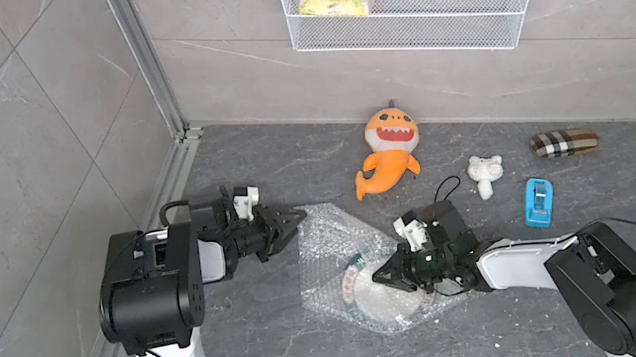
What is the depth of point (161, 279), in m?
0.560
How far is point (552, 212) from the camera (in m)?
1.043
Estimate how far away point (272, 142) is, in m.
1.199
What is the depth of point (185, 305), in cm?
53.7
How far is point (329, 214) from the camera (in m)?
0.985
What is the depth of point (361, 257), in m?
0.959
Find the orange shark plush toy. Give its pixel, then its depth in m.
(391, 132), 1.101 m
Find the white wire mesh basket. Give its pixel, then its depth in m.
(329, 5), 0.882 m
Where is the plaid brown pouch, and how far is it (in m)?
(563, 142), 1.143 m
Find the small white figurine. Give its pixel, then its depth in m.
(485, 171), 1.093 m
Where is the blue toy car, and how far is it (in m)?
(541, 199), 1.034 m
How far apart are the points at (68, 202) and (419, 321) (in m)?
0.638
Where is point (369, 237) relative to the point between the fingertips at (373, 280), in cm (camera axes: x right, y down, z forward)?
-0.9, -8.0, 1.7
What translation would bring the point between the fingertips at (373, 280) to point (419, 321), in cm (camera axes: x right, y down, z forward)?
8.3, 6.0, -5.5
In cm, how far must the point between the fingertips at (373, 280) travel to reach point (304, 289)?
13.1
